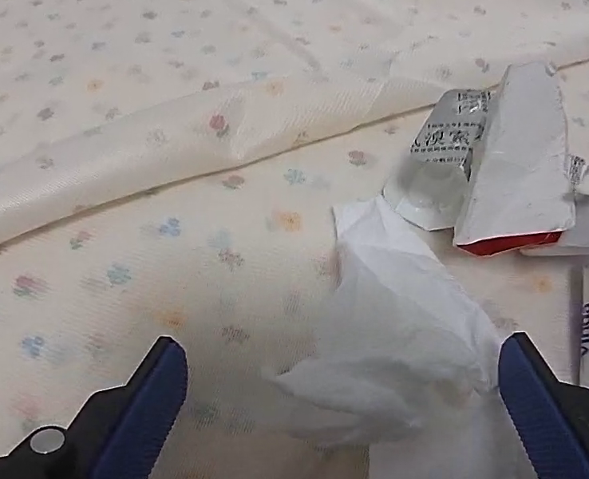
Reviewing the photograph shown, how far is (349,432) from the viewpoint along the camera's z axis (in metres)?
0.122

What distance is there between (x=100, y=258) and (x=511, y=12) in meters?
0.273

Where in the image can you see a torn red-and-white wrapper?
(516,174)

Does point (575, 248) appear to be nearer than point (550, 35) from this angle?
Yes

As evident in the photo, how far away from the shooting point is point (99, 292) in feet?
0.466

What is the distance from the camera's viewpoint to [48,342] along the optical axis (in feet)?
0.429

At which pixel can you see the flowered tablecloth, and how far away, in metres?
(37, 118), 0.184 metres

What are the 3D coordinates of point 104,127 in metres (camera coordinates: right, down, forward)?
(-0.067, -0.038, 0.159)

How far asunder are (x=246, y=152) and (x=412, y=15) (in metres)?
0.151

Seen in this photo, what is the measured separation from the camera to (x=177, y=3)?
246 mm

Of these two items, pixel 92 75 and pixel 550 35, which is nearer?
pixel 92 75

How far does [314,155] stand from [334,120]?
16 millimetres

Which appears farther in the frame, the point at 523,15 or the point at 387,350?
the point at 523,15

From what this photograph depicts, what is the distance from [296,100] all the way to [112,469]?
0.142m

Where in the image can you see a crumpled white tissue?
(420, 366)

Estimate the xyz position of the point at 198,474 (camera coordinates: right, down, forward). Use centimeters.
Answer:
(-2.5, 6.0, 11.3)

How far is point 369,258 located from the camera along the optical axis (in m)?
0.155

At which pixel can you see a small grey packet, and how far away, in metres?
(440, 150), 0.142 metres

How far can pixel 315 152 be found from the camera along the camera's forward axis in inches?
7.16

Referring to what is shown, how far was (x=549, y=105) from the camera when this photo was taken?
112 mm

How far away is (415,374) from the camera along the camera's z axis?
0.420ft
